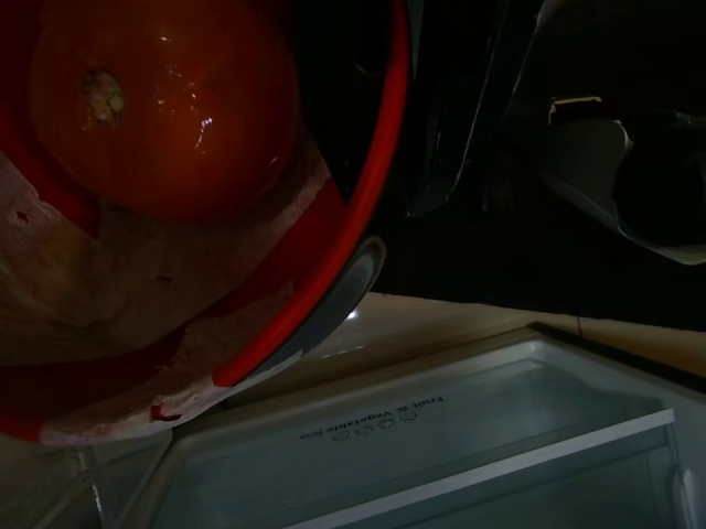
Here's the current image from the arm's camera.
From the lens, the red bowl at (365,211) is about 0.058 metres away.
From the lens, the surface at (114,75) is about 0.085 metres away.
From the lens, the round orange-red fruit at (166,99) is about 0.084 metres away.
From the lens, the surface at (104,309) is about 0.126 metres away.
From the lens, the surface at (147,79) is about 0.084 metres away.
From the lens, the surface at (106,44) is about 0.085 metres away.
